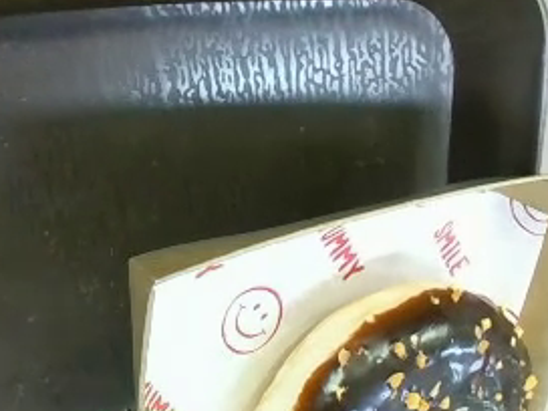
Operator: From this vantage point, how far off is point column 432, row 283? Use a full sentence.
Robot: The z-distance from the camera to point column 432, row 283 is 17.9 centimetres.
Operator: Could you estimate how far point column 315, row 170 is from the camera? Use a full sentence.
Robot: Seen from the camera, point column 315, row 170 lies at a depth of 22.4 centimetres.
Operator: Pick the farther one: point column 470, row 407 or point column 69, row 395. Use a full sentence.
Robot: Comparing point column 470, row 407 with point column 69, row 395, the object at greater depth is point column 69, row 395.
